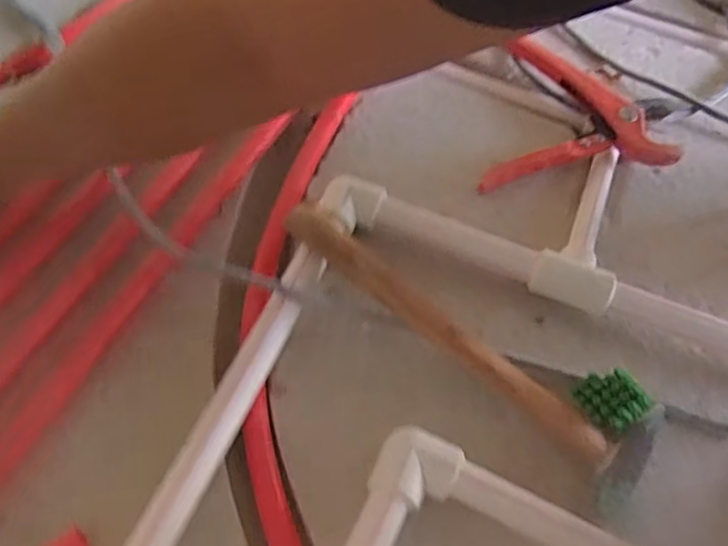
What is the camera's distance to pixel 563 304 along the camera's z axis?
1.665 ft

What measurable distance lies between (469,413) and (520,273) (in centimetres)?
12.0

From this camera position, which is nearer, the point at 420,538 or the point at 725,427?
the point at 420,538

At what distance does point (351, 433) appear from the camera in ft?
1.511

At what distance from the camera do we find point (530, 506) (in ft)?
1.330

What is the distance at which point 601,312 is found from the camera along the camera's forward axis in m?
0.504

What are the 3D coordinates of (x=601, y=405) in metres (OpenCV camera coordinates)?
(0.164, 0.093, 0.440)

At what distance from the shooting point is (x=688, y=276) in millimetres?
566

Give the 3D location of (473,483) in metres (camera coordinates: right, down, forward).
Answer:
(0.071, 0.137, 0.408)

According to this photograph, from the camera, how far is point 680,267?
57.3cm

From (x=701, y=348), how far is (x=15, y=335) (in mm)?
516

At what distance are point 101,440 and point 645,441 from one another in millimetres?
377

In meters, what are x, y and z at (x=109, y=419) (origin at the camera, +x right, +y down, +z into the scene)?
(-0.181, 0.104, 0.437)

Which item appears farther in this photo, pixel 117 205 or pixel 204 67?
pixel 117 205

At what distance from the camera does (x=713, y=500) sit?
0.442m

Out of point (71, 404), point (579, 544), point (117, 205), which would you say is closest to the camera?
point (579, 544)

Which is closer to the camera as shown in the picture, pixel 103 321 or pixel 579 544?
pixel 579 544

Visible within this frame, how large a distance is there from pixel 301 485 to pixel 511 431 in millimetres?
158

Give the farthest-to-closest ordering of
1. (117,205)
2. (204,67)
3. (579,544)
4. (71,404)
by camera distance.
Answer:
(117,205), (71,404), (579,544), (204,67)

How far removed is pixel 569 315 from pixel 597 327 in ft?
0.077

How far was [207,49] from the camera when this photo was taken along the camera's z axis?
320mm

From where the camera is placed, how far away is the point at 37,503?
1.322 ft

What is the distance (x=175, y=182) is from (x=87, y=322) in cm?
13.1
